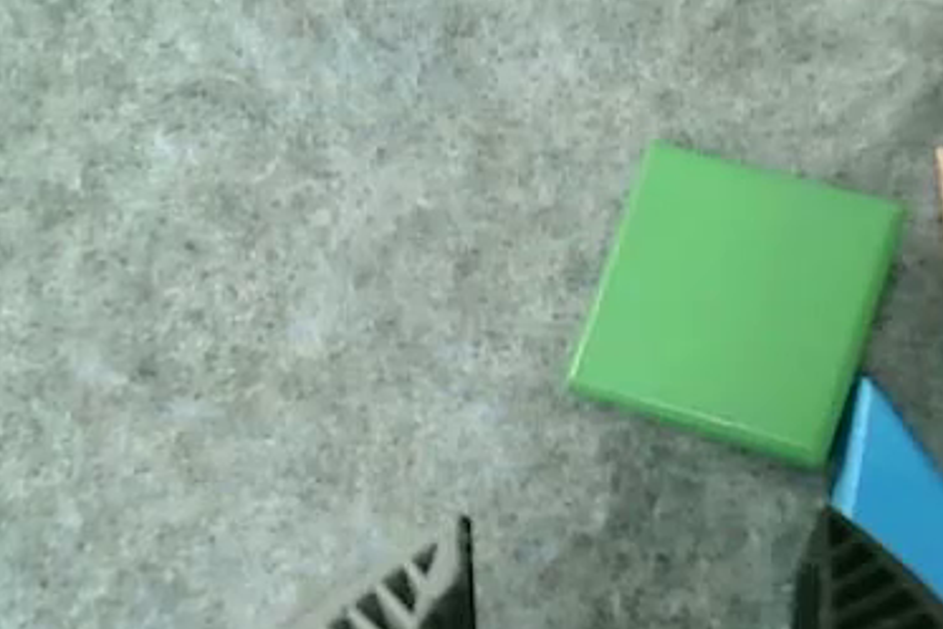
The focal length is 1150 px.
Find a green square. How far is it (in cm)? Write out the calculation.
Position in the image: (742, 281)
Edge pixels: (696, 428), (776, 172)
Apparent size = √((776 − 696)² + (428 − 172)²) = 268 px
Real size ≈ 3.2 cm
Distance = focal length × real size ÷ apparent size = 1150 × 3.2 ÷ 268 = 13.7 cm
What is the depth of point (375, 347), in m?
0.147
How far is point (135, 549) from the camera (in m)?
0.144
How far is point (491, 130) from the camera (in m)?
0.152
